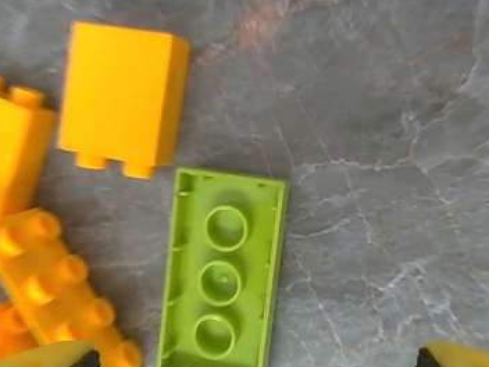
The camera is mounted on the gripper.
Is there more horizontal room between the orange brick seen at (124,96) and the right edge of the photo than between it and the left edge?

yes

If someone meant to list the orange brick seen at (124,96) and the lime green brick seen at (221,282) from right to left but mistakenly went left to right, which would they name first, the lime green brick seen at (221,282) or the orange brick seen at (124,96)?

the orange brick

